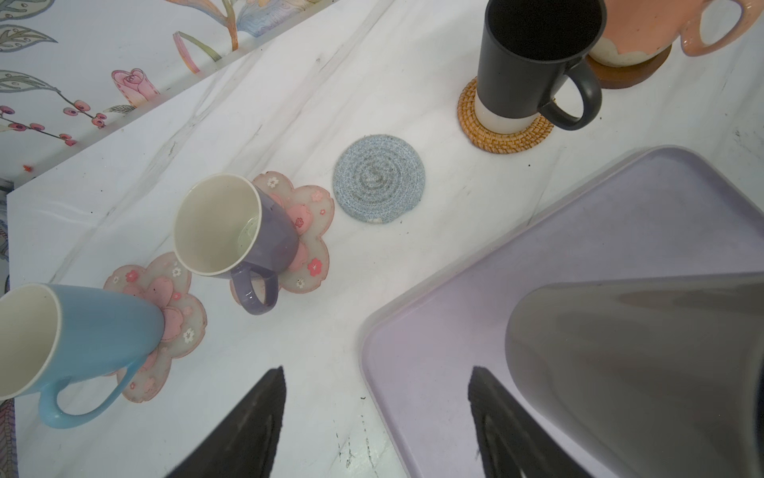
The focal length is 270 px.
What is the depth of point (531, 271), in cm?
26.6
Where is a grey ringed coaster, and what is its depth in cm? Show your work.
Pixel: (378, 177)
Endpoints: (337, 203), (418, 154)
Size in pixels = √((418 − 337)² + (203 − 154)²) = 95 px
Real size ≈ 10.8 cm
Depth = focal length × real size / size in pixels = 270 × 10.8 / 95 = 30.7 cm
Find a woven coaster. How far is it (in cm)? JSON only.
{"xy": [500, 136], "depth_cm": 30.3}
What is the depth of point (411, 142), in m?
0.324
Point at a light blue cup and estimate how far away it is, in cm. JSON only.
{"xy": [82, 335], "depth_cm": 22.5}
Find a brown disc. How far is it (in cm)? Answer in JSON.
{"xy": [629, 75], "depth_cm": 29.1}
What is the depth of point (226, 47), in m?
0.424
